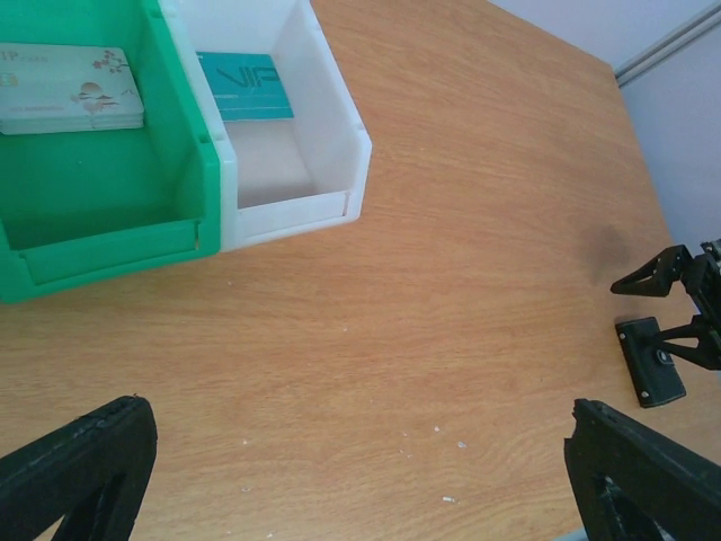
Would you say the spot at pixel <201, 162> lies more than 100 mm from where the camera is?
yes
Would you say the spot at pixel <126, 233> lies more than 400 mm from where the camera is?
no
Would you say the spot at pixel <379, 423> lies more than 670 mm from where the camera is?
no
